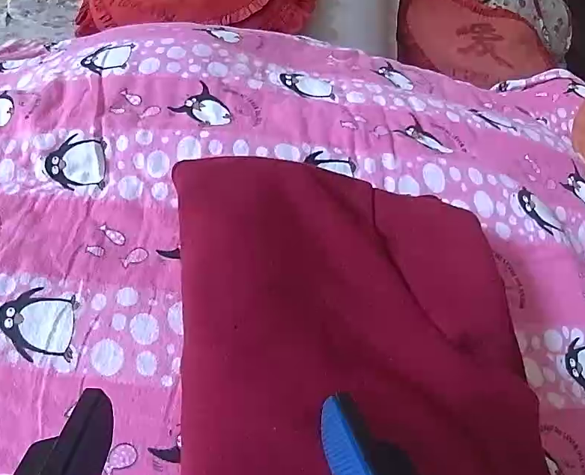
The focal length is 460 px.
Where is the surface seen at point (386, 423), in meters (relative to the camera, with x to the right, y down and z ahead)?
(0.040, 0.074, 0.174)

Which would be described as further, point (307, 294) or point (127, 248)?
point (127, 248)

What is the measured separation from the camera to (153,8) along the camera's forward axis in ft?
2.214

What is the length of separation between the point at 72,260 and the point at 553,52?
1266 mm

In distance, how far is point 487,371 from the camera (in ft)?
0.657

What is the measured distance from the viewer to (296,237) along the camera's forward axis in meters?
0.245

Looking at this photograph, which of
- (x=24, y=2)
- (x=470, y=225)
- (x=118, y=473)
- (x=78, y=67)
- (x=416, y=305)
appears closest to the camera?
(x=118, y=473)

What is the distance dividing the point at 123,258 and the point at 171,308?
5.2cm

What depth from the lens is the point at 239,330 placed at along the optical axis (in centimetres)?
19.7

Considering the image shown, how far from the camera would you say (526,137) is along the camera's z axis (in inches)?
16.83

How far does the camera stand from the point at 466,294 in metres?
0.235

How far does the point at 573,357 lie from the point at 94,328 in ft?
1.102

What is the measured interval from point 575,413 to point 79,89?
0.470 metres

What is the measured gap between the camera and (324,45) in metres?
0.517

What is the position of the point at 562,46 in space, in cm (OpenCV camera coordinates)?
(75.8, -53.6, 103.2)

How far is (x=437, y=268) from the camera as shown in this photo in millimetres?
249

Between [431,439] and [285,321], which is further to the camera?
[285,321]

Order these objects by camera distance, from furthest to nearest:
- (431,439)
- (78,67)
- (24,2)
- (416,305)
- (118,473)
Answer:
(24,2), (78,67), (416,305), (118,473), (431,439)

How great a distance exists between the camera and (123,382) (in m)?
0.228

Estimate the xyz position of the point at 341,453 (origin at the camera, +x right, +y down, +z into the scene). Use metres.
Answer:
(0.013, 0.050, 0.100)

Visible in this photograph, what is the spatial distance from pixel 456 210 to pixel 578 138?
0.397 m

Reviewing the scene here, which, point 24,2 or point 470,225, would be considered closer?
point 470,225

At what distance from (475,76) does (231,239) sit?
82.4 centimetres
